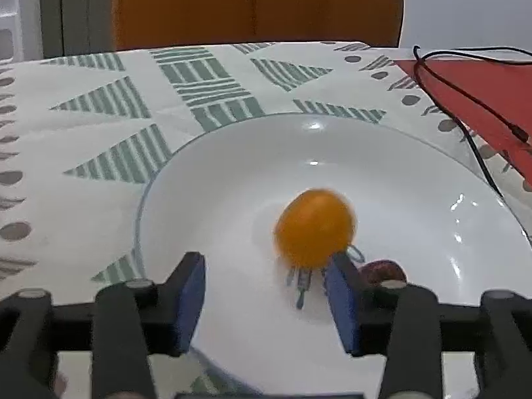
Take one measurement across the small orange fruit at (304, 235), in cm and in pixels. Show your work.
Actual size ≈ 4.2 cm
Opposite edges: (280, 254), (346, 203)
Size in pixels = √((346 - 280)² + (254 - 203)²) = 83 px
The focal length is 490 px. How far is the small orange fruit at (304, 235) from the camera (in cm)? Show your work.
Distance = focal length · actual size / size in pixels = 490 · 4.2 / 83 = 24.8 cm
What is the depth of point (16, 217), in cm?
24.9
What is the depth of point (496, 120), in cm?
44.6
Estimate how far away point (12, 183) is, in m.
0.27
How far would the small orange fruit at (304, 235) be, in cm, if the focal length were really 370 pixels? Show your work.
Distance = focal length · actual size / size in pixels = 370 · 4.2 / 83 = 18.7 cm
